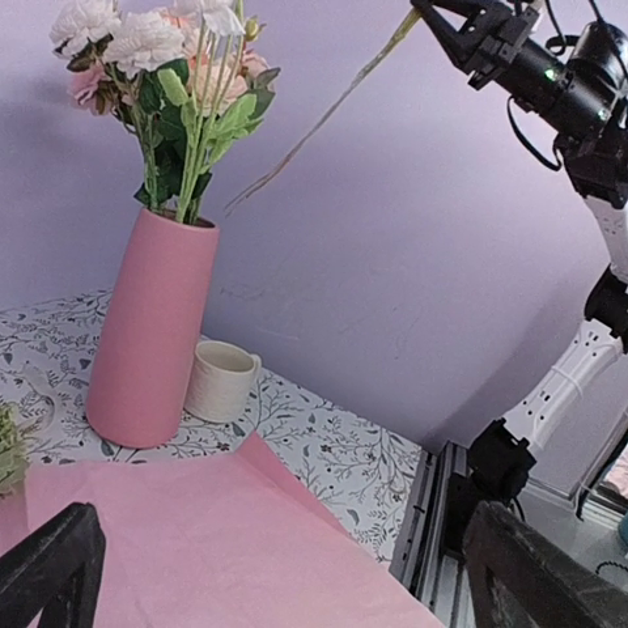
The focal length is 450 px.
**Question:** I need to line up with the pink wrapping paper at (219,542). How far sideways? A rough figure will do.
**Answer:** Roughly 3 in left.

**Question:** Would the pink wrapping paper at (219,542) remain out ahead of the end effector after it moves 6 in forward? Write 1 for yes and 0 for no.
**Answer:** 1

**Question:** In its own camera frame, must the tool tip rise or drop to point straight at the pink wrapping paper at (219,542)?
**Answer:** Shift down.

